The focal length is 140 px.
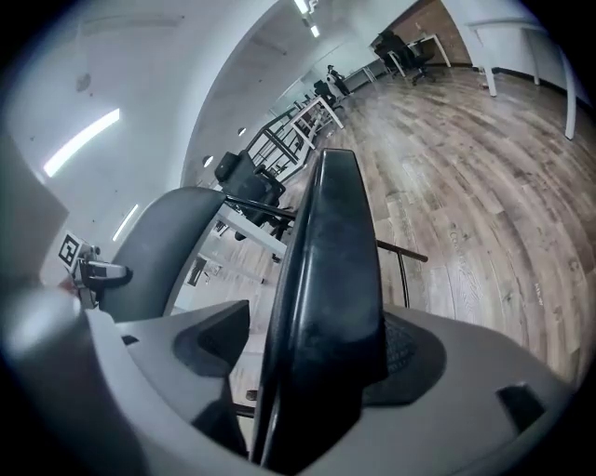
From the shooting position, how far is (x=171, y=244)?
0.33 metres

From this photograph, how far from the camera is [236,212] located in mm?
544

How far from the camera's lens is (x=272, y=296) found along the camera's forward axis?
1.16 meters

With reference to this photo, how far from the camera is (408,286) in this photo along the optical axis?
508mm

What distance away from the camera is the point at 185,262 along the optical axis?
360 millimetres

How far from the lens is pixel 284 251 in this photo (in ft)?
2.21

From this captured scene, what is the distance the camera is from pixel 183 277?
0.36 metres
